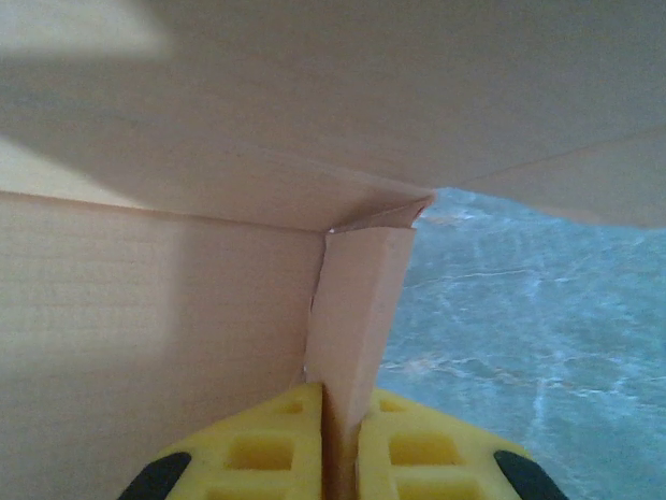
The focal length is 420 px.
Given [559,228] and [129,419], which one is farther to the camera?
[559,228]

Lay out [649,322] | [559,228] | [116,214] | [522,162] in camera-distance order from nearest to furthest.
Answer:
1. [522,162]
2. [116,214]
3. [649,322]
4. [559,228]

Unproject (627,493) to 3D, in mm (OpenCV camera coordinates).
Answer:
(126, 104, 177)

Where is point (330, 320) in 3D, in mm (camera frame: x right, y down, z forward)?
(-1, 15, 88)

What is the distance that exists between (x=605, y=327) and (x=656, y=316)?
25 mm

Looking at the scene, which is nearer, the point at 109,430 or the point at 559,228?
the point at 109,430

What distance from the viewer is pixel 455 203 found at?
283 millimetres

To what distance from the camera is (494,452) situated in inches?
2.52

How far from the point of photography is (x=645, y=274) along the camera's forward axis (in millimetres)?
222

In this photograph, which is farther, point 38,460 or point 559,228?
point 559,228

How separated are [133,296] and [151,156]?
0.034 meters

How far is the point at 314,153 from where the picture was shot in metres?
0.061

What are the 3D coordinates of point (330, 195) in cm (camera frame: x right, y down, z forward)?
(0.0, -1.0, 7.7)

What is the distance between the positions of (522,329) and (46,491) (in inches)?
8.42

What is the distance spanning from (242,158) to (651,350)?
0.229 meters

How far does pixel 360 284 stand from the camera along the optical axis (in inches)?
2.94

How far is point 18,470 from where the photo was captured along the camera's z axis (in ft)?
0.270

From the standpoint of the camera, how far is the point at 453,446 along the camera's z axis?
6.9 cm

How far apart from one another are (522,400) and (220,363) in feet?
0.568

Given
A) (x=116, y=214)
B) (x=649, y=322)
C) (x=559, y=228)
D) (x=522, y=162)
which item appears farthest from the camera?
(x=559, y=228)

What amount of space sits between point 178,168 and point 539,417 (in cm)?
20.6

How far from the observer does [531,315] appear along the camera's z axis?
0.228 m

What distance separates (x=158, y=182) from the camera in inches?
2.82
